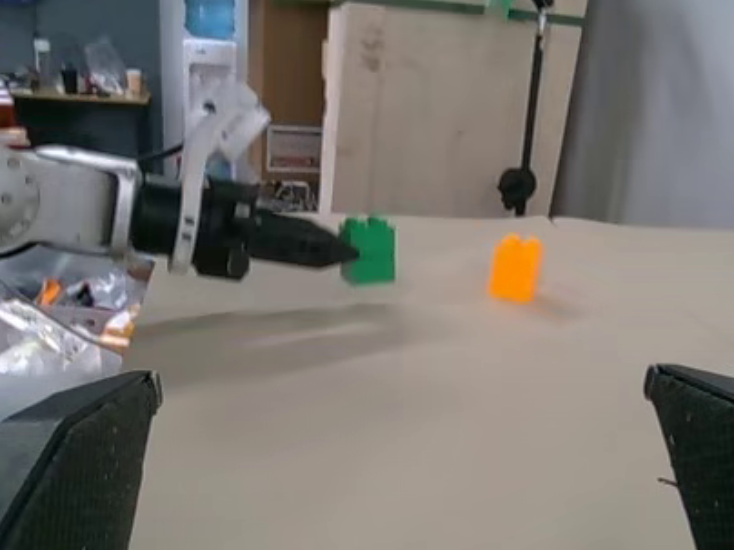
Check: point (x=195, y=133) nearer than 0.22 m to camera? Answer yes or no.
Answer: no
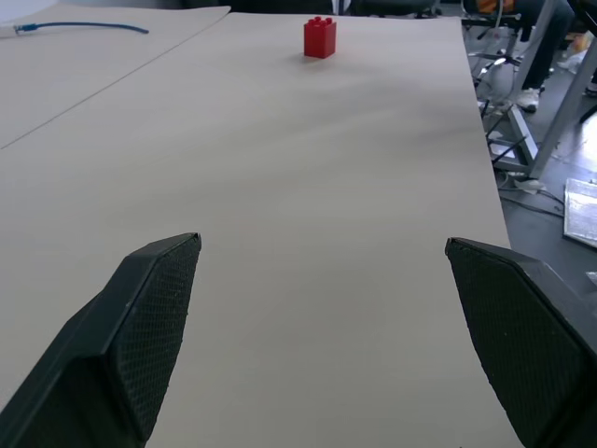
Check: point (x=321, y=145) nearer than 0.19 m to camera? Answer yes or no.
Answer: no
